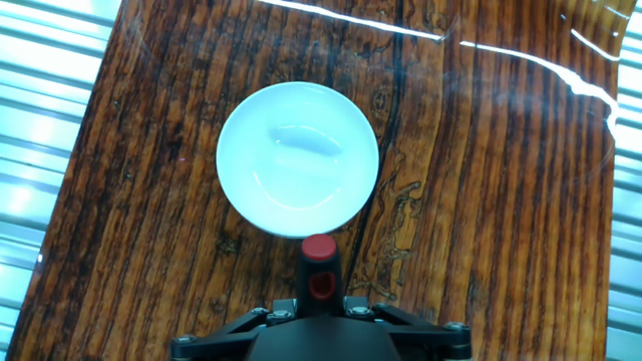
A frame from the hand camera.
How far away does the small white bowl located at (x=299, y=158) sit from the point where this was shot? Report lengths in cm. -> 49.6 cm
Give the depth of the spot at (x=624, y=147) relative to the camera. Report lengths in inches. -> 21.5 in
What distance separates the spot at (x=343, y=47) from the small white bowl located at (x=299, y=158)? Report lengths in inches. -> 6.0 in
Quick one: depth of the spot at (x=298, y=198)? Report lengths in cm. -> 48.5 cm
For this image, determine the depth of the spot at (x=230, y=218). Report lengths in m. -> 0.487 m
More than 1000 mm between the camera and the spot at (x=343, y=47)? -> No
